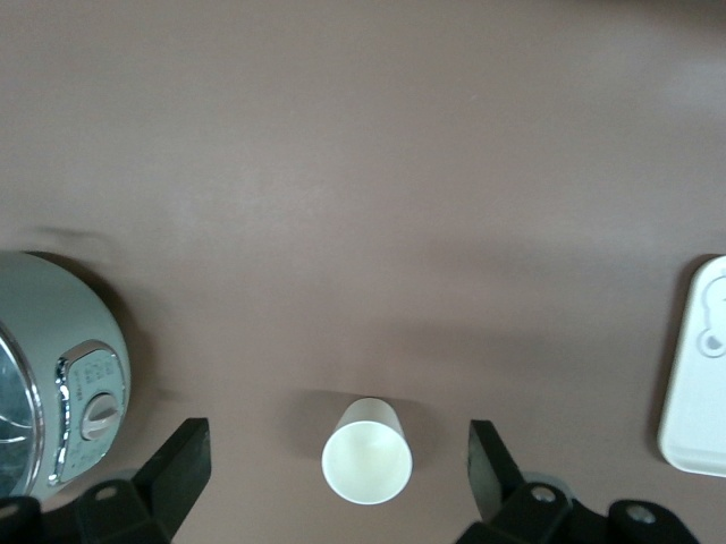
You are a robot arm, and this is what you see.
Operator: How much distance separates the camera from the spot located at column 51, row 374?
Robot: About 344 mm.
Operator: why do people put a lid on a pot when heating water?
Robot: a lid keeps the heat in so the water boils faster.
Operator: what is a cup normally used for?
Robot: holding drinks
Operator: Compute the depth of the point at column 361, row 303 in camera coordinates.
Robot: About 448 mm.
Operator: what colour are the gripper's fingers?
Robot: the gripper's fingers are black.
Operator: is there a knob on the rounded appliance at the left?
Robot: yes, there is one
